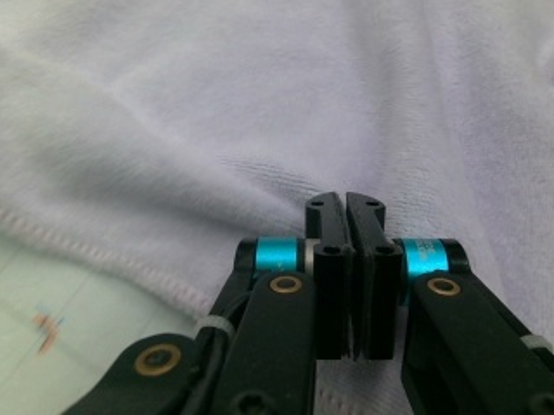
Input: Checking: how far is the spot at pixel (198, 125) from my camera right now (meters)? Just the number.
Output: 0.122
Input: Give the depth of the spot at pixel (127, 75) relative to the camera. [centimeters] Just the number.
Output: 13.3
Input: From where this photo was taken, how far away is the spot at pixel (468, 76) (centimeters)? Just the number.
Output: 13.8
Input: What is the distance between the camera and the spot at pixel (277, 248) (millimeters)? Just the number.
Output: 85
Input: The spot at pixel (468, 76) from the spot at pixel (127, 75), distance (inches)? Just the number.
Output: 4.9
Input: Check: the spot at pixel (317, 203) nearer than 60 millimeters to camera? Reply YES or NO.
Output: NO
